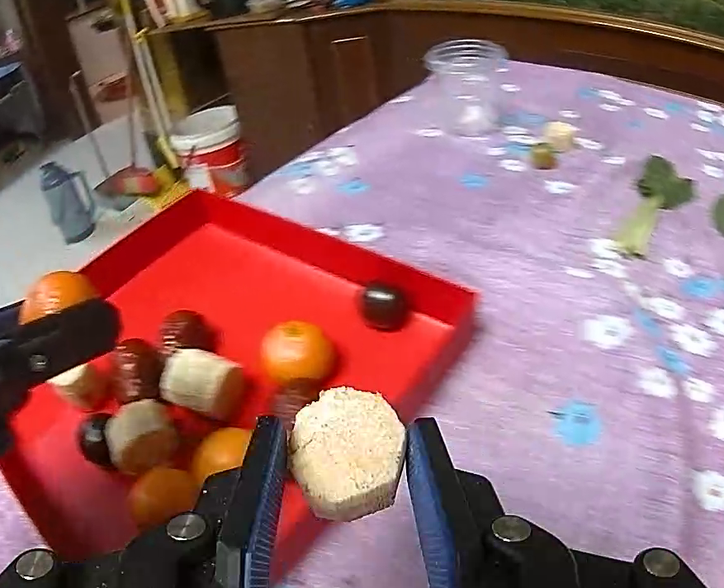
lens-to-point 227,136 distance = 182.6 centimetres
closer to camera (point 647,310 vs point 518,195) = point 647,310
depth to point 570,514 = 19.6 centimetres
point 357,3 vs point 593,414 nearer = point 593,414
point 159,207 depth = 205.8 centimetres
